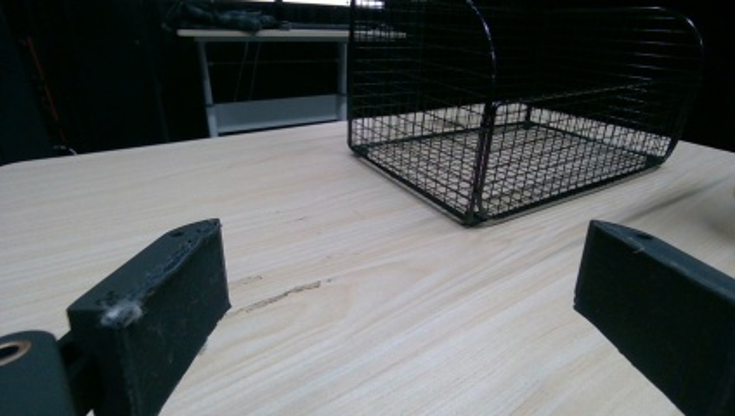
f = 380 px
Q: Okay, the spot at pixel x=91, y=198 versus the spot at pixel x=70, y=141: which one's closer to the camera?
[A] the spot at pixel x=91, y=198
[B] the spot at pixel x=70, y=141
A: A
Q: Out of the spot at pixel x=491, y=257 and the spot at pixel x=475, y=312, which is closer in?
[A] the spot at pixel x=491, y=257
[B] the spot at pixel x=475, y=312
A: B
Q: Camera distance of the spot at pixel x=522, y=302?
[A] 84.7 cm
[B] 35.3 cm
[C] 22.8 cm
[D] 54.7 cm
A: C
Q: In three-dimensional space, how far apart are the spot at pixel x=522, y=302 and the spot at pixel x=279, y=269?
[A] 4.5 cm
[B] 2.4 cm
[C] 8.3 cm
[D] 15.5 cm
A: D
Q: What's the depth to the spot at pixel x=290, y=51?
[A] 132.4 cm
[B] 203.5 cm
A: B
